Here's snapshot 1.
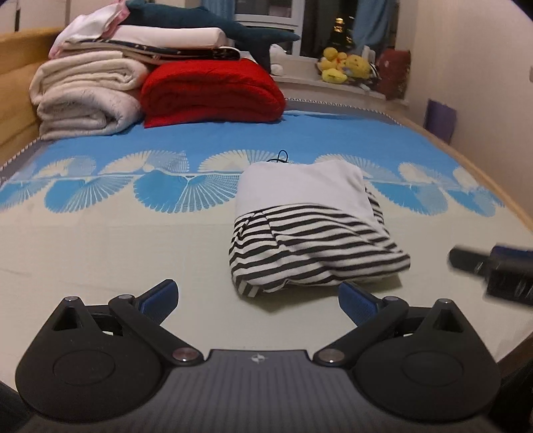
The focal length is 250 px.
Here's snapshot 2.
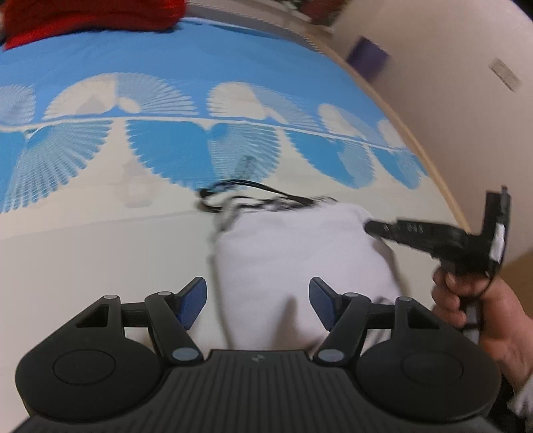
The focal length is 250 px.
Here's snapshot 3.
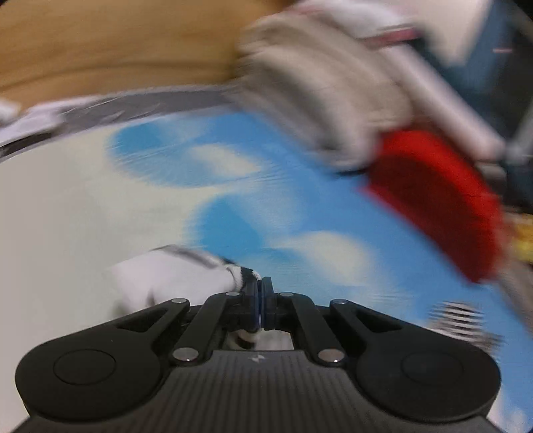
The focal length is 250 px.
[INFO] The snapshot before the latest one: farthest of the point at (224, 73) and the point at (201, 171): the point at (224, 73)
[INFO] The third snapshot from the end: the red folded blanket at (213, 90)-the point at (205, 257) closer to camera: the point at (205, 257)
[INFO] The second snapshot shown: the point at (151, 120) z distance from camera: 347 millimetres
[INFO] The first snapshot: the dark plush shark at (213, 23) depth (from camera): 817 millimetres
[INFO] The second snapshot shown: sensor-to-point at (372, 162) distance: 587 millimetres
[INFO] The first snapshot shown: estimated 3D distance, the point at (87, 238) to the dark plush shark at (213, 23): 1007 millimetres
